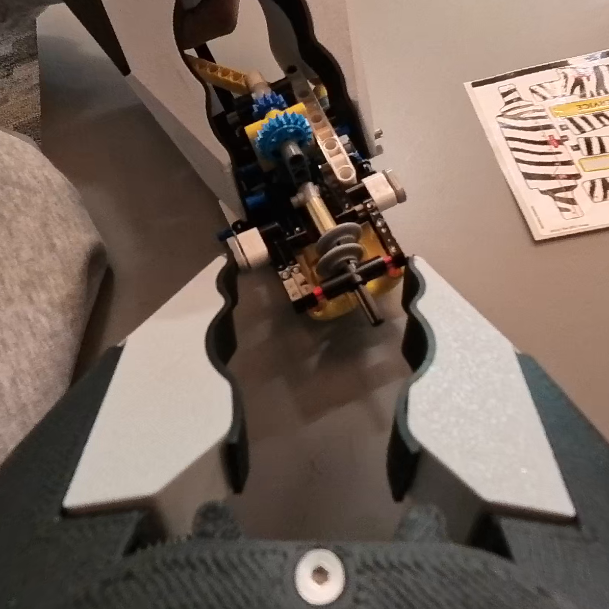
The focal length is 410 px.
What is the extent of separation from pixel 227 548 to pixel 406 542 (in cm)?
2.3

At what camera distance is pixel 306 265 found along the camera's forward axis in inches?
6.19

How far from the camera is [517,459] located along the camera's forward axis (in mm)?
67

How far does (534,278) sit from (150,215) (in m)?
0.19

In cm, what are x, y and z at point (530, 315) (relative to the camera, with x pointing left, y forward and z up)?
(-9.1, 16.1, -0.4)

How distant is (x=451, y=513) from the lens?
0.07 m

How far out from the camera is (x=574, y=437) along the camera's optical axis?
0.07 m

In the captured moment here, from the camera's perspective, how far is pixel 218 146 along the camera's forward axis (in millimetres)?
153

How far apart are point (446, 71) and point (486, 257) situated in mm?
120

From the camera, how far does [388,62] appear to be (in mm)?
234

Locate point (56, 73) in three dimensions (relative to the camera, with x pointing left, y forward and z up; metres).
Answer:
(0.169, 0.286, 0.159)

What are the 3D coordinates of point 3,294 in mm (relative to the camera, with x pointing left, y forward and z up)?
(119, 169, 4)

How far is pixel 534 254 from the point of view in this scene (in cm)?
17.0

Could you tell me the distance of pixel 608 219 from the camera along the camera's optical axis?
0.17 metres

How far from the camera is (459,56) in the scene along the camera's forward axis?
0.23 metres
